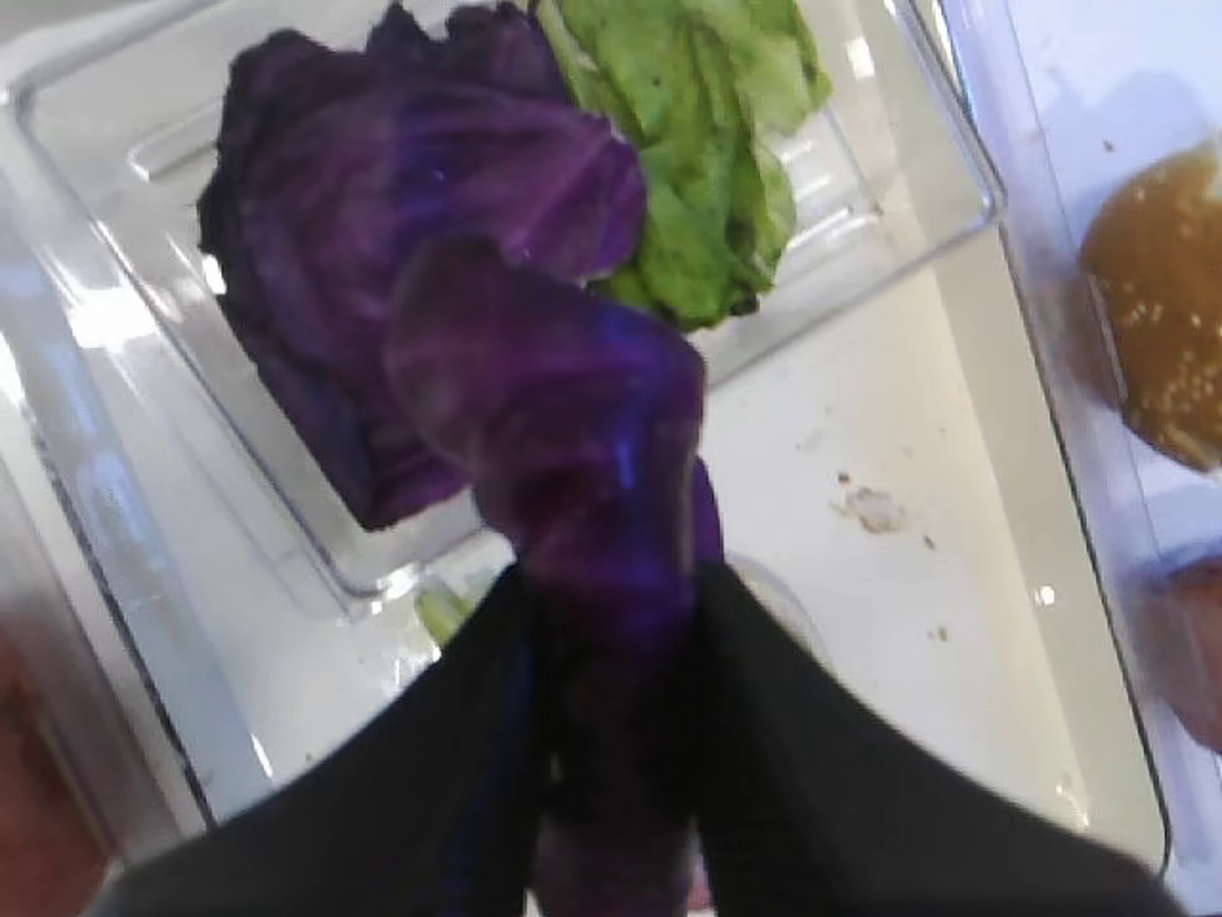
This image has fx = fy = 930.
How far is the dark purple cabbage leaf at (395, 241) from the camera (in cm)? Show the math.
Real size ≈ 10.1 cm
Edges: (242, 343), (586, 114)
Apparent size = √((586 - 242)² + (343 - 114)²) = 413 px
Depth = focal length × real size / apparent size = 930 × 10.1 / 413 = 22.7 cm
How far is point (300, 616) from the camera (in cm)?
25.5
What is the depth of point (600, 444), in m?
0.094
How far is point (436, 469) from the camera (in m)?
0.248
